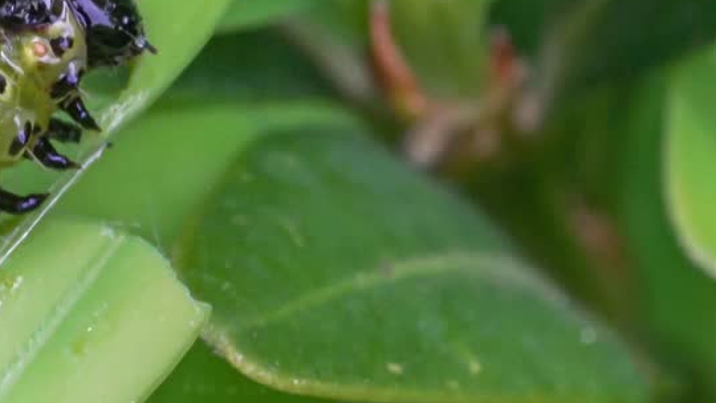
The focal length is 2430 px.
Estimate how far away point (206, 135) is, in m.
0.079
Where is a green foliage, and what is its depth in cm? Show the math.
Position in the image: (386, 287)
Edges: (203, 215), (645, 393)
Size in the image = sqrt((645 - 203)^2 + (393 - 215)^2) = 476 px
True size ≈ 1.5 cm
Distance from the camera = focal length * true size / size in the image = 2430 * 1.5 / 476 = 7.7 cm
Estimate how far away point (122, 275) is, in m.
0.067
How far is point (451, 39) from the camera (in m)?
0.084
